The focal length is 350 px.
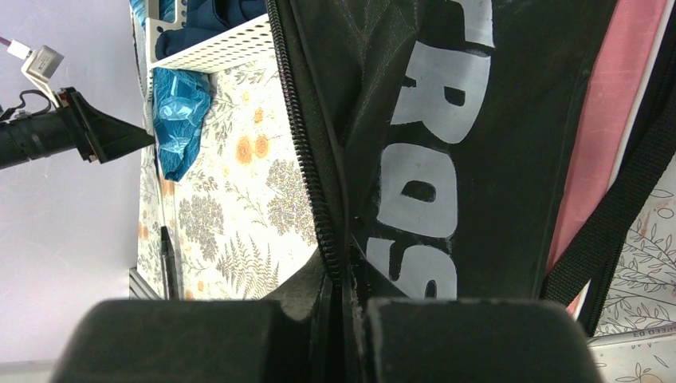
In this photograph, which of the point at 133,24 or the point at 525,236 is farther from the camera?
the point at 133,24

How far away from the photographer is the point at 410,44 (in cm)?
22.2

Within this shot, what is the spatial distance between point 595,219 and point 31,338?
3.114ft

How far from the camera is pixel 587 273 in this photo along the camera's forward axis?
20.1 cm

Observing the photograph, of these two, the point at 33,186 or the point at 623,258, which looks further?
the point at 33,186

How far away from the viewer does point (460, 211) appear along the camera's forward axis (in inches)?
9.24

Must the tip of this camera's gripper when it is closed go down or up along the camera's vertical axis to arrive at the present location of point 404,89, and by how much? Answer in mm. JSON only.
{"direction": "up", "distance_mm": 88}

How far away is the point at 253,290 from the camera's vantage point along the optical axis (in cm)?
45.6

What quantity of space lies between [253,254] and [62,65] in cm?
51.4

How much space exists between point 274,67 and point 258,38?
71mm

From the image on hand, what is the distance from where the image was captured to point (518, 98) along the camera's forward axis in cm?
21.6

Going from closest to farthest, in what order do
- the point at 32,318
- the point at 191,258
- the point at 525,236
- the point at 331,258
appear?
the point at 331,258 → the point at 525,236 → the point at 191,258 → the point at 32,318

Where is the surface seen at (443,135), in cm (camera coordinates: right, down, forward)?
(6.9, -4.1, 23.3)

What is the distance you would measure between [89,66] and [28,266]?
39.4 cm

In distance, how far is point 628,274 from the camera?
0.649 ft

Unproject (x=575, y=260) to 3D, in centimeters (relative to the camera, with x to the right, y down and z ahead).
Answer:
(13.9, 3.9, 20.3)

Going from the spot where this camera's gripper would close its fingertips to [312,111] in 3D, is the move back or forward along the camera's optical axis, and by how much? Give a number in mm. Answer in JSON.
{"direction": "back", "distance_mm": 44}

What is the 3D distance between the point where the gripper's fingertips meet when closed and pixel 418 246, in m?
0.105

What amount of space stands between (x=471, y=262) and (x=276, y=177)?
25.3cm

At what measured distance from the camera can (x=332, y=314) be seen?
0.075 metres

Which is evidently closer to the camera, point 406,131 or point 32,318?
point 406,131

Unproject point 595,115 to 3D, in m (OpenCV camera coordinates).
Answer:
(0.146, -0.046, 0.196)

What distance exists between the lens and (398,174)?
237 millimetres

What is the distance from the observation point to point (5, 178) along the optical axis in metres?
0.590

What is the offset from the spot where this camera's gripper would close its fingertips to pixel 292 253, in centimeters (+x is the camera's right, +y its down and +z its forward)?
(-5.6, 4.8, 24.9)

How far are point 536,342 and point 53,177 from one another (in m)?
0.824

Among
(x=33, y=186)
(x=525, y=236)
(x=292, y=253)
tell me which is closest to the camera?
(x=525, y=236)
